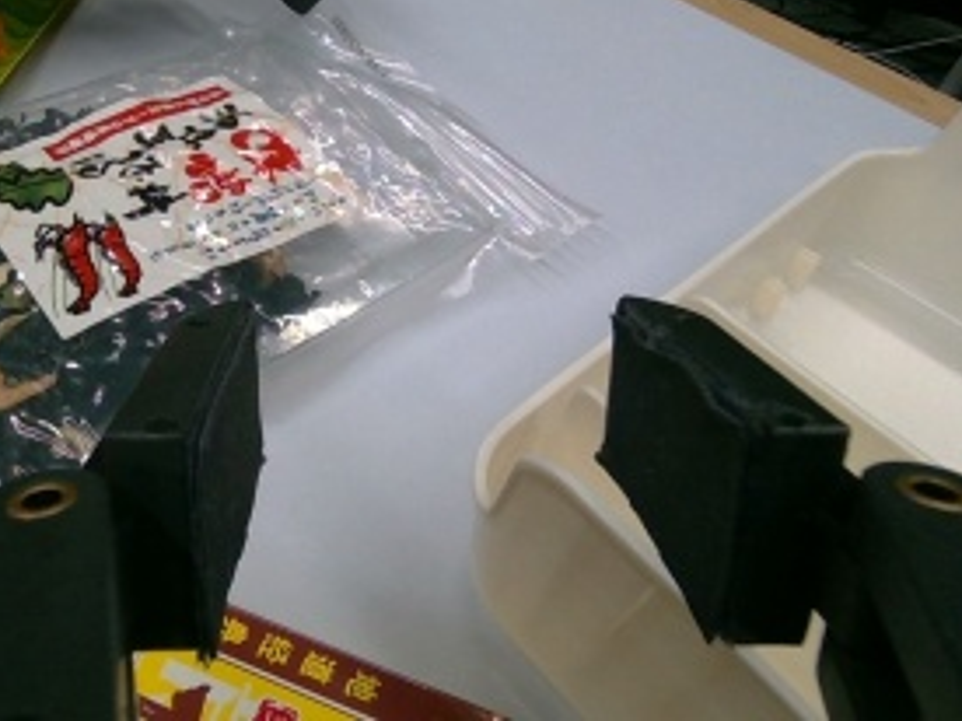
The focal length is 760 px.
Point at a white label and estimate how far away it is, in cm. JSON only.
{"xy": [183, 180], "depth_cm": 28.3}
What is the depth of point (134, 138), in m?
0.295
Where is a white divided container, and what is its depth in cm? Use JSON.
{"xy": [914, 292], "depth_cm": 28.1}
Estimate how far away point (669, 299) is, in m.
0.216
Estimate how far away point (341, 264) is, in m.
0.290
